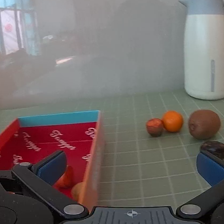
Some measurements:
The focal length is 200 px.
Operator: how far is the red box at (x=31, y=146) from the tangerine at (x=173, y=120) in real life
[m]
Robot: The distance is about 0.27 m.
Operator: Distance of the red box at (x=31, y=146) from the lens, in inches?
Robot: Depth: 13 in.
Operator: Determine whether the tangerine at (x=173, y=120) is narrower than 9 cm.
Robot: Yes.
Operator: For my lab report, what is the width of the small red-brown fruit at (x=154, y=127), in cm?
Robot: 3 cm
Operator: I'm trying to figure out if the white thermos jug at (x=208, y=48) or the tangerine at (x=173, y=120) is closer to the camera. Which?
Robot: Should be the tangerine.
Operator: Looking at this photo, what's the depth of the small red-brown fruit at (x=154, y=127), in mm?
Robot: The small red-brown fruit at (x=154, y=127) sits about 338 mm away.
